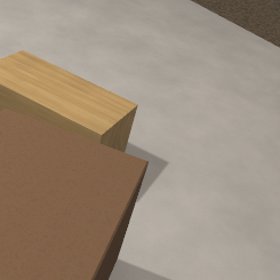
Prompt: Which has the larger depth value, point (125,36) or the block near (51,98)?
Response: point (125,36)

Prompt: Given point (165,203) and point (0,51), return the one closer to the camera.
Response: point (165,203)

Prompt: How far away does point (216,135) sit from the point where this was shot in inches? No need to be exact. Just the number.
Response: 15

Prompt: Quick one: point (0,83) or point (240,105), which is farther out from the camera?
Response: point (240,105)

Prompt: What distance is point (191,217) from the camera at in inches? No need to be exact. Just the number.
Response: 11

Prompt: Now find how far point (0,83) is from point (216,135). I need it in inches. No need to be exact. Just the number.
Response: 8

